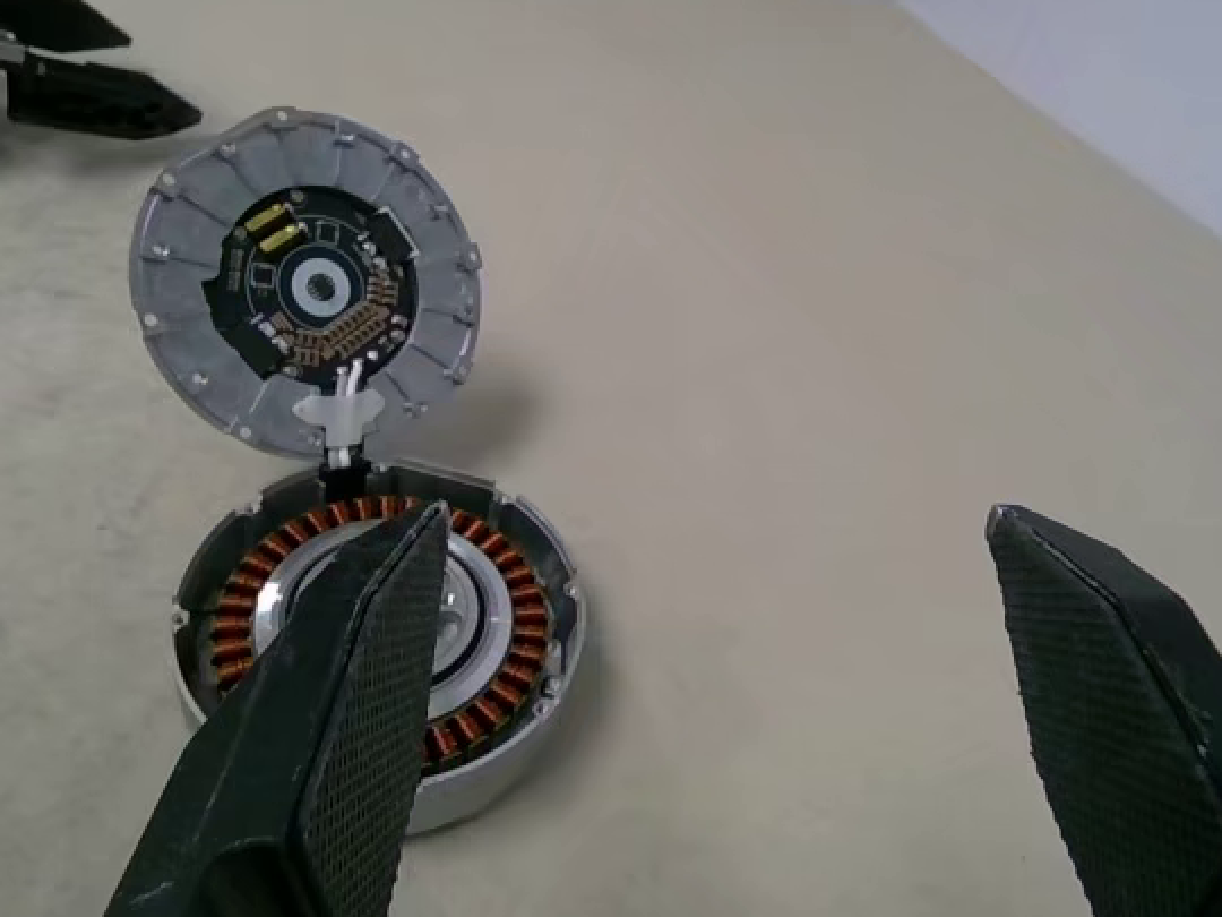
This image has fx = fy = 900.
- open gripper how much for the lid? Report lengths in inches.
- ~3.4 inches
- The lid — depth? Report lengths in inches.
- ~8.8 inches
